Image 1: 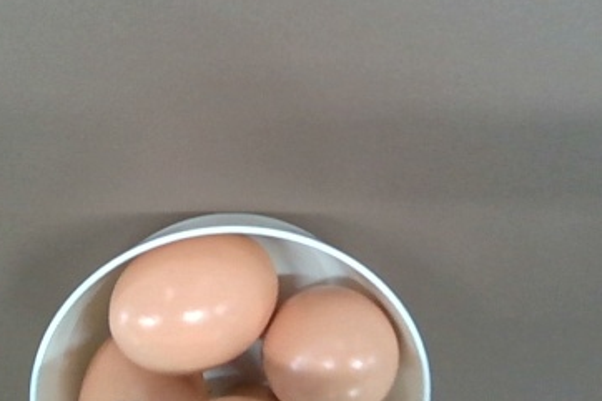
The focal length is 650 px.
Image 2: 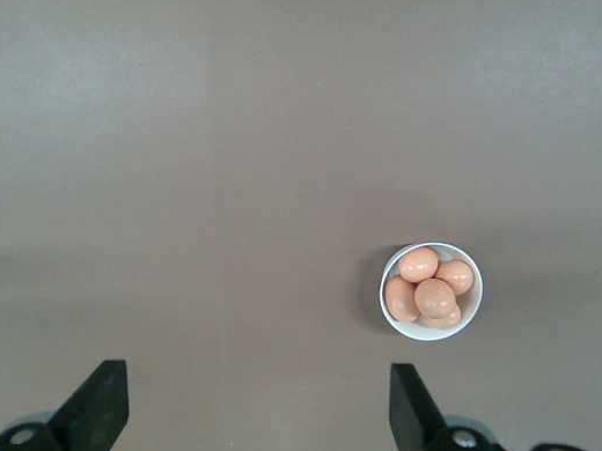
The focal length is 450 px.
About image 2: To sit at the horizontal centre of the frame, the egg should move left.
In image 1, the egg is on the left.
